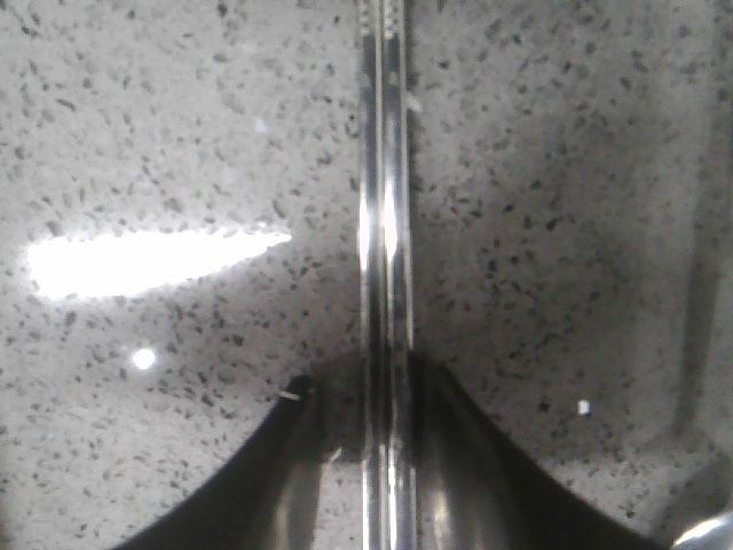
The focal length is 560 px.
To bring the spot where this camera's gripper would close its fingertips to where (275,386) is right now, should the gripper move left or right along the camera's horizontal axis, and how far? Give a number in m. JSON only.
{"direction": "left", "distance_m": 0.022}

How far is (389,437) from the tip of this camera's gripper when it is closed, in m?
0.012

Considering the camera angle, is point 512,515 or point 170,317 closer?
point 512,515

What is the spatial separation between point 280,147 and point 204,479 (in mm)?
77

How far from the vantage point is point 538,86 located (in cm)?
10.8

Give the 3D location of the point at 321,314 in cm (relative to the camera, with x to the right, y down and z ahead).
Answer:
(-0.9, 1.1, 11.9)

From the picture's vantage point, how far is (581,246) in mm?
116

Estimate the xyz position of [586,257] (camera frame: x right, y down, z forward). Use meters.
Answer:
(0.046, -0.001, 0.116)

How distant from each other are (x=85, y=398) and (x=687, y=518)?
14.0 cm

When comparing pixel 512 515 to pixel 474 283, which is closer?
pixel 512 515

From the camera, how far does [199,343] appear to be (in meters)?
0.121

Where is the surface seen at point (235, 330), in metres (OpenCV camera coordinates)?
(-0.027, 0.015, 0.120)

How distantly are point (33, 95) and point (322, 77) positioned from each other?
55 millimetres

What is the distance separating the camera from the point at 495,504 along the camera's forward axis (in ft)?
0.227

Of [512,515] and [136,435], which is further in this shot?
[136,435]

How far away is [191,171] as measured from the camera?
0.111 metres

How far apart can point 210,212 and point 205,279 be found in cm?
1.4

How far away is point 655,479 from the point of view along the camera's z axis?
13.0 cm

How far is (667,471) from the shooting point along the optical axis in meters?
0.130

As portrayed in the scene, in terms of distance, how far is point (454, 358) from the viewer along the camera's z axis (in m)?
0.122

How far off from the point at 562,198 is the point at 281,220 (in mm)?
57

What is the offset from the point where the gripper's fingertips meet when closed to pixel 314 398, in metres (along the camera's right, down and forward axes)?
(-0.012, -0.007, -0.015)

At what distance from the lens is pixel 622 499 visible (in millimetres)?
132

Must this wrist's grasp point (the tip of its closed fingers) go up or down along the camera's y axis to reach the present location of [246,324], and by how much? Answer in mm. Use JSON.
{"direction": "up", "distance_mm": 19}

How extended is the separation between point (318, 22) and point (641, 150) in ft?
0.219
